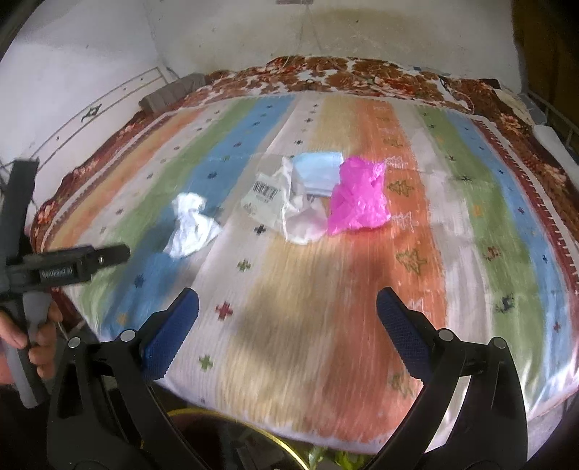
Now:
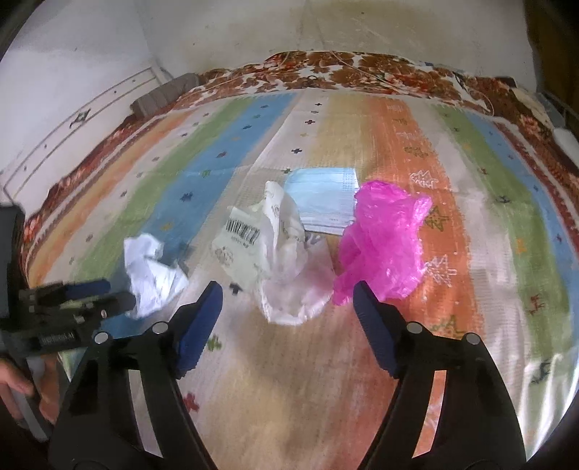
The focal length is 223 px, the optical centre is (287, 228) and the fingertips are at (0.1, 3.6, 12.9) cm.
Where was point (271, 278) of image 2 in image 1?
[287, 216]
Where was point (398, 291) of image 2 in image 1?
[369, 223]
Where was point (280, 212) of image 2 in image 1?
[291, 177]
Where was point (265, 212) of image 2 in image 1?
[283, 173]
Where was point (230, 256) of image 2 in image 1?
[255, 209]
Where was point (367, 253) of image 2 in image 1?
[348, 201]
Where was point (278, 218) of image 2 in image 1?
[290, 180]
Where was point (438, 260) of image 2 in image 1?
[403, 215]
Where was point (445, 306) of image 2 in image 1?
[408, 242]
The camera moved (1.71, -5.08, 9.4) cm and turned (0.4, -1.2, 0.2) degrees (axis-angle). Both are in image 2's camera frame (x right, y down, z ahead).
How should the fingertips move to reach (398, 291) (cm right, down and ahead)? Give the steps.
In image 1: (369, 223)
Lens distortion: too large to triangulate
Depth ≈ 12.8 cm
Right of the camera ≈ 7.2 cm
Down from the camera ≈ 4.1 cm
From the fingertips = (right, down, depth) - fingertips = (7.2, 4.1, 12.8) - (0.1, 3.6, 12.9) = (7.1, 0.5, -0.1) cm
Between the fingers? no
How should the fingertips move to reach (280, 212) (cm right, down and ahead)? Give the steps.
In image 1: (291, 177)
Lens distortion: too large to triangulate
Depth ≈ 17.7 cm
Right of the camera = (x - centre x) * depth / focal length = (280 - 287) * 17.7 / 223 = -0.6 cm
Down from the camera = (y - centre y) * depth / focal length = (212 - 228) * 17.7 / 223 = -1.3 cm
From the fingertips = (right, down, depth) - fingertips = (-0.6, -1.3, 17.7) - (0.1, 3.6, 12.9) = (-0.7, -4.9, 4.8) cm
Between the fingers? no
